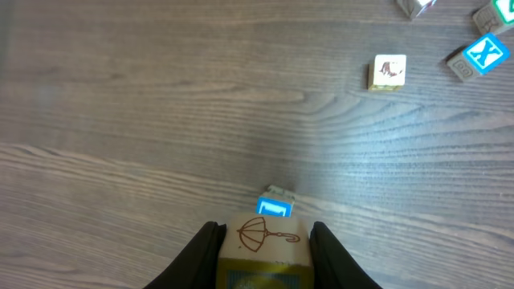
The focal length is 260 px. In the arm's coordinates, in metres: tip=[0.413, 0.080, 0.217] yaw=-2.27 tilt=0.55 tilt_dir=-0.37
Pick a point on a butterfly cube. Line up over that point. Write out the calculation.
Butterfly cube: pixel (486, 53)
Going straight down, the gripper lands at: (255, 237)
Error right in the picture: about 0.189 m
Error up in the picture: about 0.133 m
Picture right, in the arm's axes = (cos(yaw), sin(yaw)) = (cos(-2.27), sin(-2.27)) = (-0.644, -0.765)
Picture up, in the arm's axes = (-sin(yaw), cos(yaw)) = (0.765, -0.644)
Move = error right * picture right + error up * picture up = 0.189 * (-0.644, -0.765) + 0.133 * (0.765, -0.644) = (-0.020, -0.230) m
Goal = tip + move = (0.413, 0.080) + (-0.020, -0.230) = (0.393, -0.150) m
Length of the move = sqrt((-0.020)^2 + (-0.230)^2) = 0.231 m
Lined up to begin with (within 0.02 m)? 0.231 >= 0.02, so no
